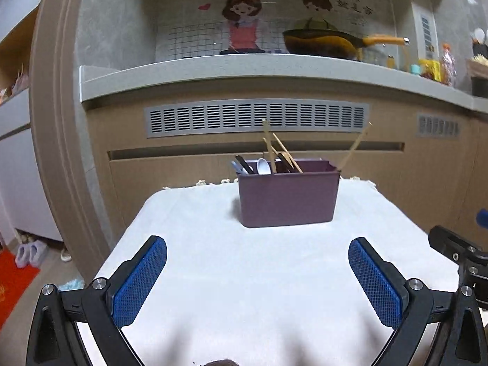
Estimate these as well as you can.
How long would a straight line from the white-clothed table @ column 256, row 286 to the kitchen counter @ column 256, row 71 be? Close to 42.3 cm.
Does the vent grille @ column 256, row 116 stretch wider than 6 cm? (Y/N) Y
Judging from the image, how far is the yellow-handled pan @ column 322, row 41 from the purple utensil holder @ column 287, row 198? Approximately 57.3 cm.
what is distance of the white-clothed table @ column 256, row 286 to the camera I'd estimate 25.7 cm.
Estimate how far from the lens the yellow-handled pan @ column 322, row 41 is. That's 61.3 cm.
